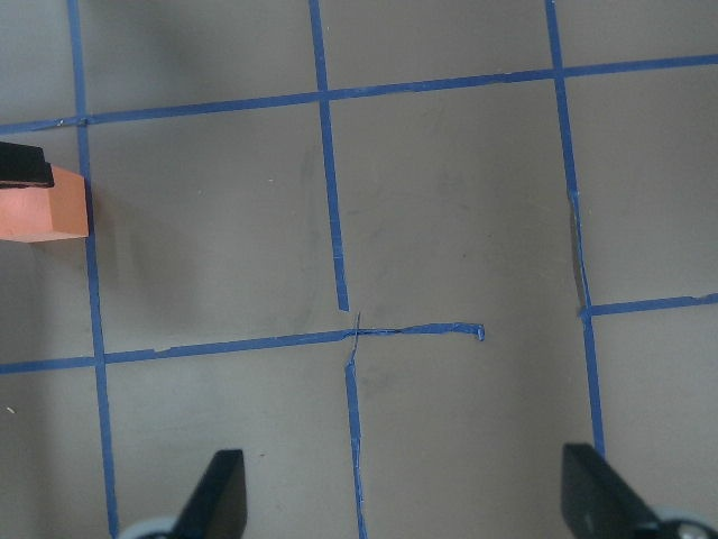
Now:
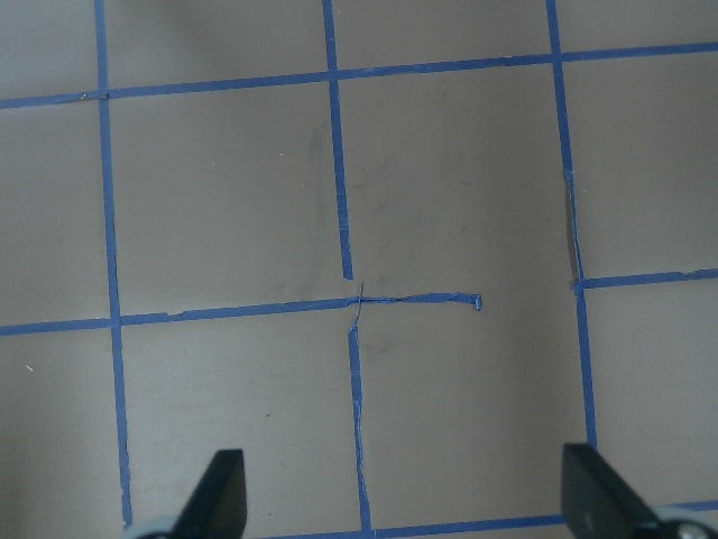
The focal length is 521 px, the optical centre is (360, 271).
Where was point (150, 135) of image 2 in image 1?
[132, 162]
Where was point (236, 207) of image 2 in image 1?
[224, 236]
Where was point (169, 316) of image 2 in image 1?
[156, 352]
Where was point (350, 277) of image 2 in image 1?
[346, 309]
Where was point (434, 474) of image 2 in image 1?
[438, 513]
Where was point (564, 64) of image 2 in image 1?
[567, 80]
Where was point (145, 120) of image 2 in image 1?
[126, 147]
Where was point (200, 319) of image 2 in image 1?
[188, 356]
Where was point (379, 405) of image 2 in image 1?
[379, 443]
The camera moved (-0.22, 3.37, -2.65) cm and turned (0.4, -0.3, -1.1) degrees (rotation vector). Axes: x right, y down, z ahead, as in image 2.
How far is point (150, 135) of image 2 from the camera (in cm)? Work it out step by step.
Same point in image 1: (132, 162)
Lens distortion: small
Without the rotation = (132, 162) rotated by (-0.4, 0.3, 1.1) degrees = (138, 162)
Shift in y = 162 - 135 = 27 px
Pixels from centre = 162 - 271 = -109 px
Depth = (focal length * move down - pixels from centre * move ahead) / shift = (521 * 3.37 - (-109) * (-2.65)) / 27 = (1755.77 - 288.85) / 27 = 1466.92 / 27 = 54.3 cm
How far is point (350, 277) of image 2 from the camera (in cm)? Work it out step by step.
Same point in image 1: (346, 309)
Lens distortion: small
Without the rotation = (346, 309) rotated by (-0.4, 0.3, 1.1) degrees = (348, 312)
Shift in y = 312 - 277 = 35 px
Pixels from centre = 312 - 271 = 41 px
Depth = (focal length * move down - pixels from centre * move ahead) / shift = (521 * 3.37 - 41 * (-2.65)) / 35 = (1755.77 - (-108.65)) / 35 = 1864.42 / 35 = 53.3 cm
